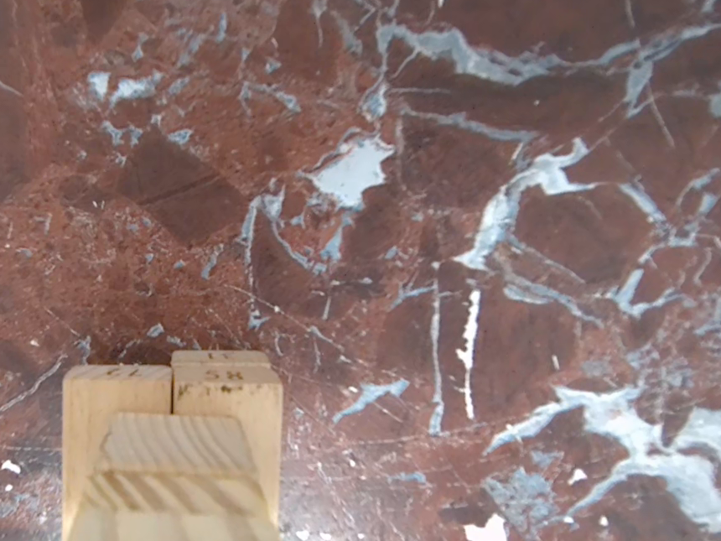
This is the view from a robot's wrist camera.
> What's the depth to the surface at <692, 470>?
Roughly 19.3 centimetres
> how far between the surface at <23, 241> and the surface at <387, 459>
Roughly 11.5 centimetres
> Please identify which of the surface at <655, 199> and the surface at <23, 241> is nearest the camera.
The surface at <23, 241>
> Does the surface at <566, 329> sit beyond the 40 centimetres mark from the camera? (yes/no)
No
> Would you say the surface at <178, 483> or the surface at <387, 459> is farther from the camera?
The surface at <387, 459>
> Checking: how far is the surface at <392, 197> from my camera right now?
Roughly 16.4 centimetres
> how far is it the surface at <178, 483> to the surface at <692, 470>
Roughly 15.5 centimetres
